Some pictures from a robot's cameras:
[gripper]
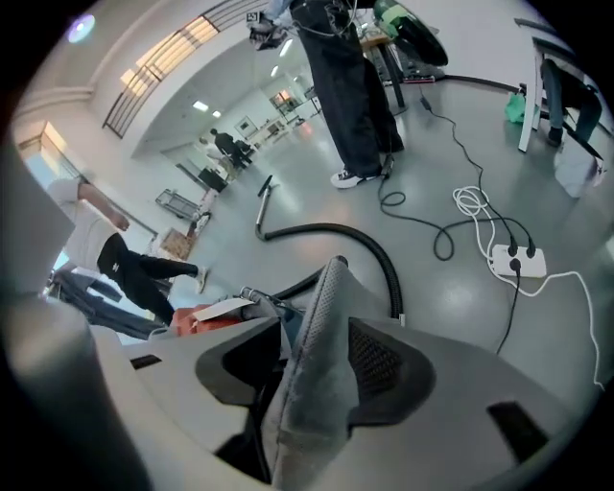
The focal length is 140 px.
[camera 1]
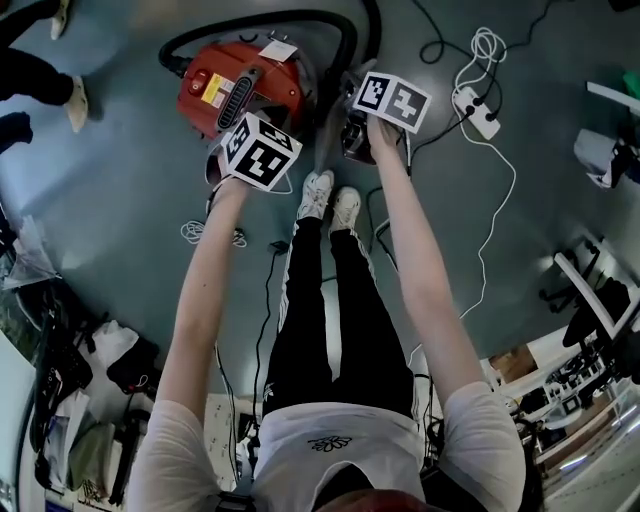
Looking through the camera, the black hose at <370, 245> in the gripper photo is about 49 centimeters away.
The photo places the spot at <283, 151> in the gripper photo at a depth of 198 centimeters.
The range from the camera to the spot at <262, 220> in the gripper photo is 106 centimeters.
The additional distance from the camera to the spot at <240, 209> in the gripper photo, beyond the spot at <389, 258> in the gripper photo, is 106 centimeters.
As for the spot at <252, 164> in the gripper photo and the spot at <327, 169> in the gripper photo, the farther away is the spot at <252, 164> in the gripper photo.
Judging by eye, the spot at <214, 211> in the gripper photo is 240 centimeters from the camera.
